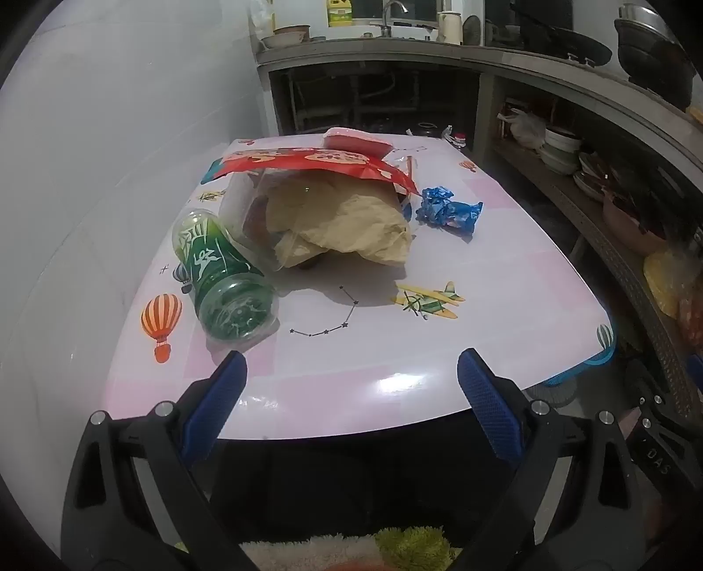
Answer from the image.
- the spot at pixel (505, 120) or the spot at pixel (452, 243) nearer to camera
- the spot at pixel (452, 243)
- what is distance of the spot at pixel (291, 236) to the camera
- 9.3 inches
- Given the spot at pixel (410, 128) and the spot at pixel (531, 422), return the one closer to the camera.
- the spot at pixel (531, 422)
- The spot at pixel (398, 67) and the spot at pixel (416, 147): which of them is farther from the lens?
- the spot at pixel (398, 67)
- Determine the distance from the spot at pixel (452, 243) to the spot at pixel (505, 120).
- 37.6 inches
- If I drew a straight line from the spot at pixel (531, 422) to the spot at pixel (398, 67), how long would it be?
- 61.0 inches
